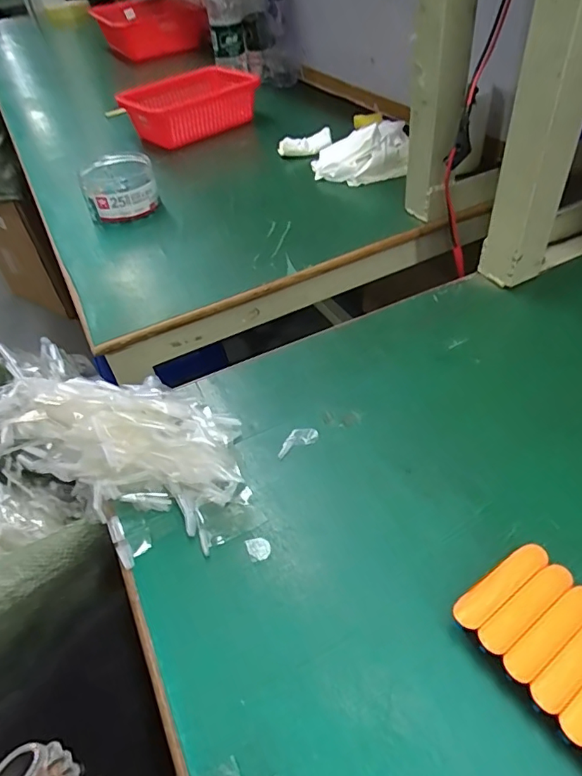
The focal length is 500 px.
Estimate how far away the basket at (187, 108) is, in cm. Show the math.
Endpoints: (130, 120), (260, 81)
Actual span ≈ 24.1 cm
Span in pixels = √((260 - 130)² + (120 - 81)²) = 136 px
Distance = focal length × actual span / span in pixels = 500 × 24.1 / 136 = 88.6 cm
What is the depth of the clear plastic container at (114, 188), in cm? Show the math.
Endpoints: (80, 186), (157, 186)
Actual span ≈ 10.3 cm
Span in pixels = 157 - 80 = 77 px
Distance = focal length × actual span / span in pixels = 500 × 10.3 / 77 = 66.9 cm
